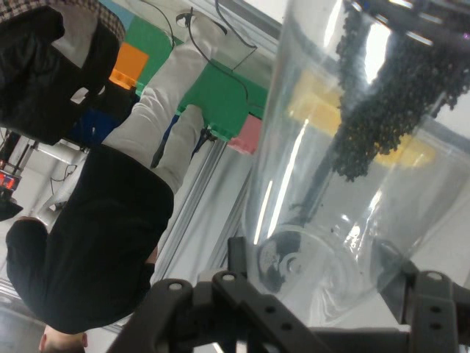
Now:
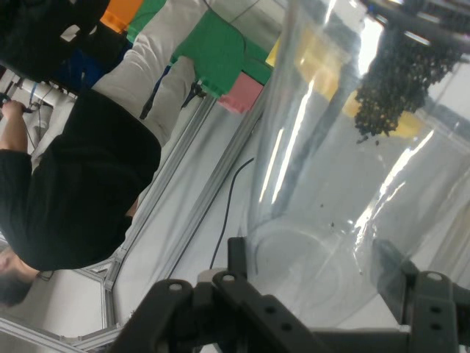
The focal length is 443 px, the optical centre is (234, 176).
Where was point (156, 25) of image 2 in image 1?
[162, 79]
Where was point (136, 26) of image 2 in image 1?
[143, 81]
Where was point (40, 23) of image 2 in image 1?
[49, 90]
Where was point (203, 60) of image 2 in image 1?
[211, 107]
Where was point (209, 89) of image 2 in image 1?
[219, 133]
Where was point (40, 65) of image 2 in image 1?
[52, 129]
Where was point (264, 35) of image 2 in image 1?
[267, 77]
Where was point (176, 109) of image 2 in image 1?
[187, 154]
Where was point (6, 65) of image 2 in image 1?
[20, 132]
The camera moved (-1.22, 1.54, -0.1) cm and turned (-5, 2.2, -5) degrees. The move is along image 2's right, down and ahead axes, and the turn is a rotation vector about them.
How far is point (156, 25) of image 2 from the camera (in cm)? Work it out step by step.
Same point in image 1: (162, 79)
Lens distortion: small
Corrected for the turn = (162, 79) rotated by (5, -2.2, 5) degrees = (153, 30)
Parallax in y = 30 - 25 = 5 px, too small to triangulate
Depth by eye ≈ 176.2 cm
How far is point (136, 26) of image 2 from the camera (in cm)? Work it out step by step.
Same point in image 1: (143, 81)
Lens distortion: small
Corrected for the turn = (143, 81) rotated by (5, -2.2, 5) degrees = (133, 30)
Parallax in y = 30 - 26 = 4 px, too small to triangulate
Depth by eye ≈ 215.5 cm
